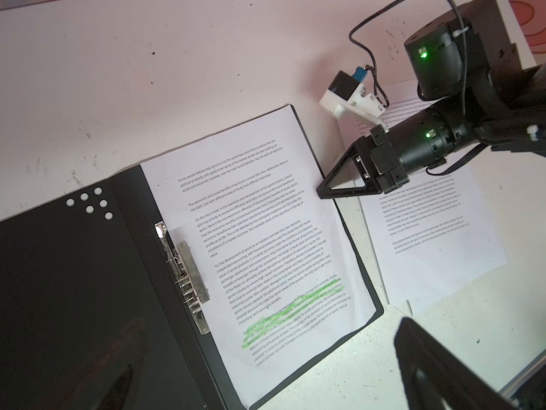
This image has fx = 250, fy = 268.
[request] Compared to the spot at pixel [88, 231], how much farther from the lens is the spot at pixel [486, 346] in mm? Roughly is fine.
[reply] Approx. 123 millimeters
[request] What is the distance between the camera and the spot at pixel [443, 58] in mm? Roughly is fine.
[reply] Approx. 231 millimeters
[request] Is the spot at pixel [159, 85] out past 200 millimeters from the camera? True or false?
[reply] True
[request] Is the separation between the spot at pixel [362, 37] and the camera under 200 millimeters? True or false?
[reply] False
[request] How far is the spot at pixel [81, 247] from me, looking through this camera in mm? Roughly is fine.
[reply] Approx. 277 millimeters
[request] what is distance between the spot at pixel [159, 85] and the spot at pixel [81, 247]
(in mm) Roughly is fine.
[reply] Approx. 203 millimeters
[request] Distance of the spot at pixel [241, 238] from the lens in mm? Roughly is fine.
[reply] Approx. 321 millimeters
